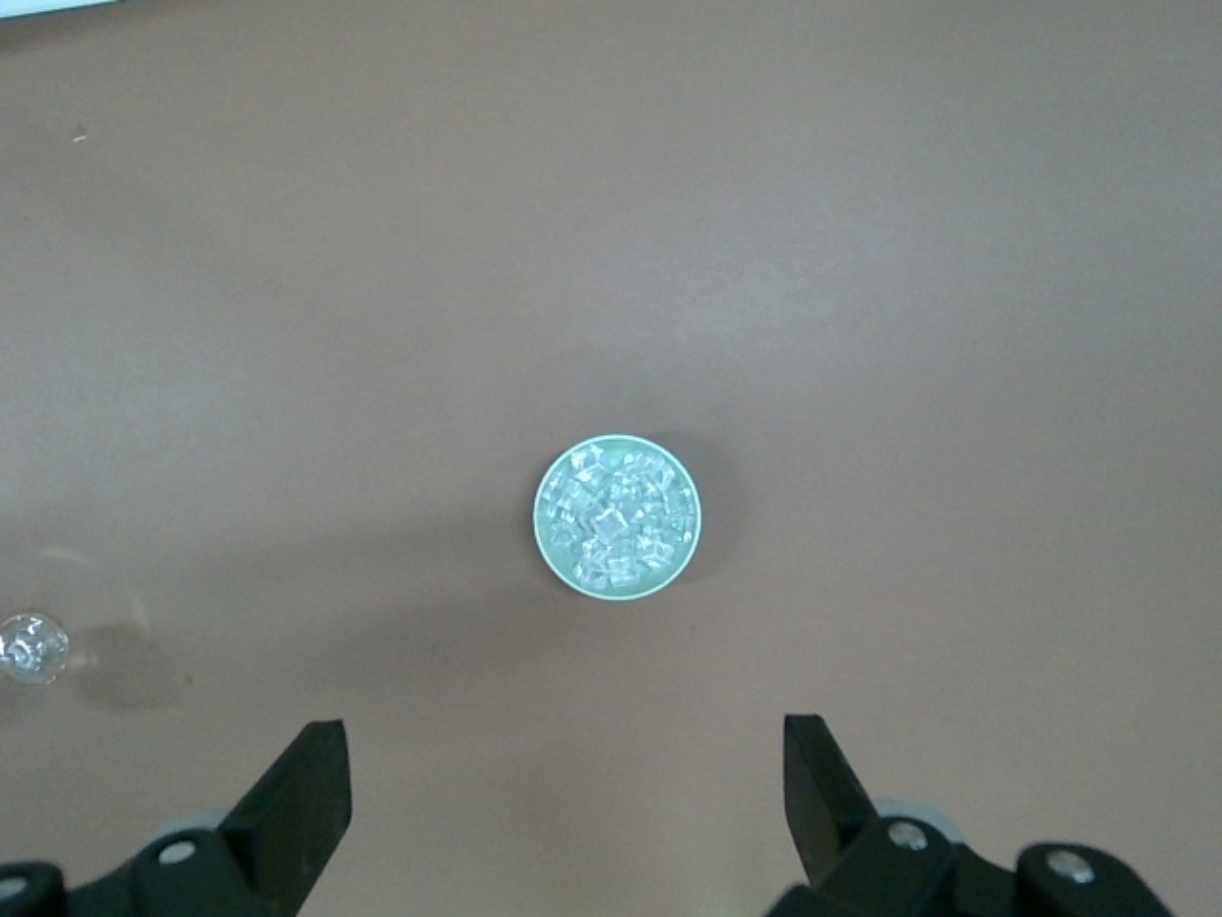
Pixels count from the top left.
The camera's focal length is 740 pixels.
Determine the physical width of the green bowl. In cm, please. ~13.6 centimeters
